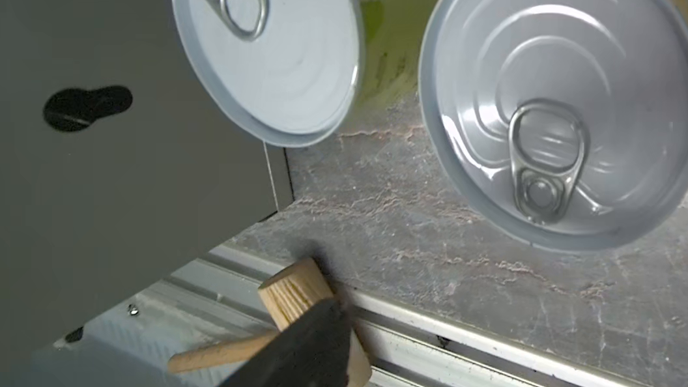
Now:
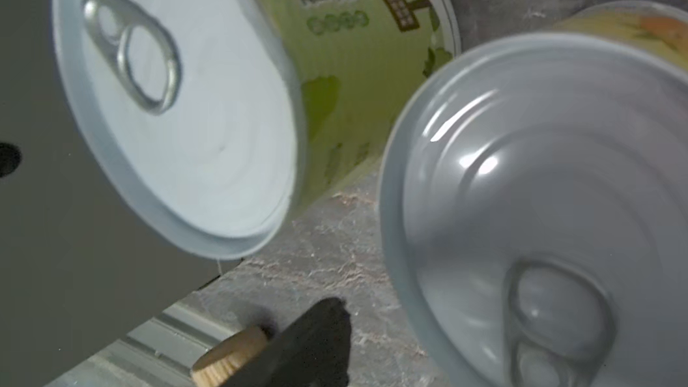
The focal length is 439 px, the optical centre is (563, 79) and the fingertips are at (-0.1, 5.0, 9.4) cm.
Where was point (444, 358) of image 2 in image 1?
[474, 201]
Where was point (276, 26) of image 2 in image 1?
out of view
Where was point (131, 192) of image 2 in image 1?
[226, 106]
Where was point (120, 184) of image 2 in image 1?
[218, 100]
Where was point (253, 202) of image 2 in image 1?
[324, 101]
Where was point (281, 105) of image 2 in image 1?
[346, 18]
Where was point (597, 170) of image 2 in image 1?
[568, 35]
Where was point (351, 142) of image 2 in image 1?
[393, 53]
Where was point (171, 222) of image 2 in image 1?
[257, 126]
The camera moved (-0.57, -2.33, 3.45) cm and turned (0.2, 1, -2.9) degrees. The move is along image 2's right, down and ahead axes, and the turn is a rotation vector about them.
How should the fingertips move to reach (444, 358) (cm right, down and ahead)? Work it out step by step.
In image 1: (474, 201)
Lens distortion: small
Without the rotation = (474, 201) rotated by (-0.2, -1, 2.9) degrees = (460, 198)
Disparity in y = 198 − 358 = -160 px
Pixels from centre = 198 − 79 = 119 px
Depth = (focal length × move down − pixels from centre × move ahead) / disparity = (439 × (-2.33) − 119 × 3.45) / (-160) = (-1022.87 − 410.55) / (-160) = -1433.42 / (-160) = 9.0 cm
Right of the camera ≈ -2.4 cm
Down from the camera ≈ 5.3 cm
Offset = (right, down, depth) − fingertips = (-2.4, 5.3, 9.0) − (-0.1, 5.0, 9.4) = (-2.3, 0.3, -0.4) cm
Would closing now pinch that exact spot? maybe
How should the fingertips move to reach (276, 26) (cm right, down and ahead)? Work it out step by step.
In image 1: out of view, so can't triangulate
Estimated depth ≈ 8.6 cm
Right of the camera = (x − centre x) × depth / focal length = (276 − 563) × 8.6 / 439 = -5.6 cm
Down from the camera = (y − centre y) × depth / focal length = (26 − 79) × 8.6 / 439 = -1.0 cm
Offset = (right, down, depth) − fingertips = (-5.6, -1.0, 8.6) − (-0.1, 5.0, 9.4) = (-5.5, -6.0, -0.8) cm
Would closing now pinch that exact spot? no
